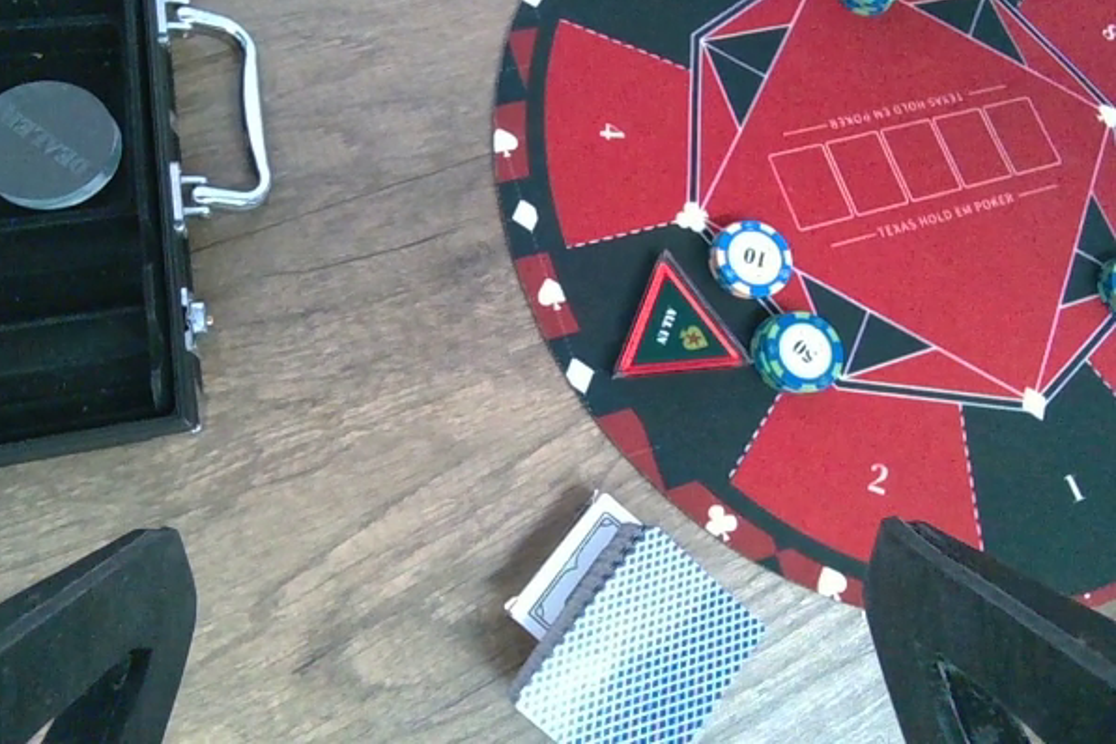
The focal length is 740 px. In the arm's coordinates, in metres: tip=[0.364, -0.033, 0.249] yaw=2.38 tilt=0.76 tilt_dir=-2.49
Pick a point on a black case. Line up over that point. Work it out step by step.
Black case: pixel (62, 318)
Where the gripper would land: (449, 549)
Gap right in the picture ≈ -0.163 m
Gap up in the picture ≈ 0.092 m
Picture right, in the arm's axes = (cos(yaw), sin(yaw)) = (cos(2.38), sin(2.38)) = (-0.724, 0.690)
Picture up, in the arm's axes = (-sin(yaw), cos(yaw)) = (-0.690, -0.724)
Move = gap right × picture right + gap up × picture up = -0.163 × (-0.724, 0.690) + 0.092 × (-0.690, -0.724) = (0.055, -0.179) m
Goal = tip + move = (0.364, -0.033) + (0.055, -0.179) = (0.419, -0.212) m
Length of the move = √(0.055² + (-0.179)²) = 0.187 m
Already lined up (within 0.02 m)? 0.187 ≥ 0.02, so no
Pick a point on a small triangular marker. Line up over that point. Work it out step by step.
Small triangular marker: pixel (677, 333)
Where the gripper would land: (449, 549)
Gap right in the picture ≈ 0.109 m
Gap up in the picture ≈ 0.099 m
Picture right, in the arm's axes = (cos(yaw), sin(yaw)) = (cos(2.38), sin(2.38)) = (-0.724, 0.690)
Picture up, in the arm's axes = (-sin(yaw), cos(yaw)) = (-0.690, -0.724)
Move = gap right × picture right + gap up × picture up = 0.109 × (-0.724, 0.690) + 0.099 × (-0.690, -0.724) = (-0.147, 0.004) m
Goal = tip + move = (0.364, -0.033) + (-0.147, 0.004) = (0.217, -0.029) m
Length of the move = √((-0.147)² + 0.004²) = 0.147 m
Already lined up (within 0.02 m)? 0.147 ≥ 0.02, so no
